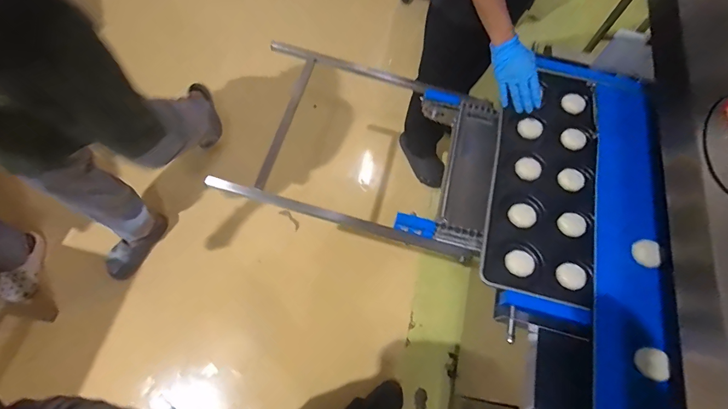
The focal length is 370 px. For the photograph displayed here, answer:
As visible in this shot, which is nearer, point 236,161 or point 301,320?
point 301,320

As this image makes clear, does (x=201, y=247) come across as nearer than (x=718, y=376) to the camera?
No

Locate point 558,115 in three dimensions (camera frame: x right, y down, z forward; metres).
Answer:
(0.495, -0.228, 0.952)

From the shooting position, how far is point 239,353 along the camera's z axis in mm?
1435

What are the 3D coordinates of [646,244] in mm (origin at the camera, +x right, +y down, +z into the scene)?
(551, 78, 729)

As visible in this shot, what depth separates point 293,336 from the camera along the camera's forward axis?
1443 mm

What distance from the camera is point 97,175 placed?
1177mm

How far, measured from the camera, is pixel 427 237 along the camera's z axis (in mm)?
827

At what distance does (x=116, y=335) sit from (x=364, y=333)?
92.3 cm

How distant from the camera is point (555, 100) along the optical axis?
95.9 cm

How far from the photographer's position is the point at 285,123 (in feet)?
2.95

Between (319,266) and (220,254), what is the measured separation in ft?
1.33

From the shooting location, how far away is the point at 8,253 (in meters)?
1.28

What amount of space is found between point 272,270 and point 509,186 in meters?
1.01

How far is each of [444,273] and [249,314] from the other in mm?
781

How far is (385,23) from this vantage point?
78.89 inches

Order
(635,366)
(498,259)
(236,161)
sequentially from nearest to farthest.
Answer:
(635,366) < (498,259) < (236,161)

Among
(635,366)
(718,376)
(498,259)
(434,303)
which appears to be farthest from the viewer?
(434,303)

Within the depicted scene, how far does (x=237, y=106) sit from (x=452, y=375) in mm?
1501

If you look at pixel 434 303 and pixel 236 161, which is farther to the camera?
pixel 236 161

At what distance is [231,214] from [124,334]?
585 mm

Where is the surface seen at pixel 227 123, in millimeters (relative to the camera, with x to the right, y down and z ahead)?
(-650, -384, 1781)

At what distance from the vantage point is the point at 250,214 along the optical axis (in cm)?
153.0
